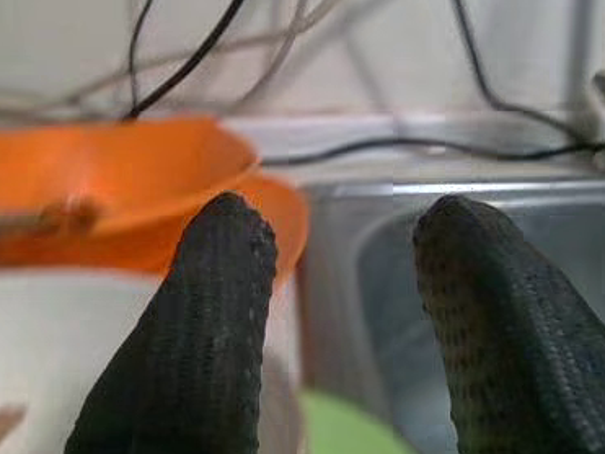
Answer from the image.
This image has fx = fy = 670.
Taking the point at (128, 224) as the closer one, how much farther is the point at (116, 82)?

22.6 centimeters

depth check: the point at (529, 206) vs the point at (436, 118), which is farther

the point at (436, 118)

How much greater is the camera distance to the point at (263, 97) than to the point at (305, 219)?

13.7 centimeters

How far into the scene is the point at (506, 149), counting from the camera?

54.8 centimeters

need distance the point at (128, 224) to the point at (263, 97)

28.5 centimeters

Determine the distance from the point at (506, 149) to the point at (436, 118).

6.4 centimeters

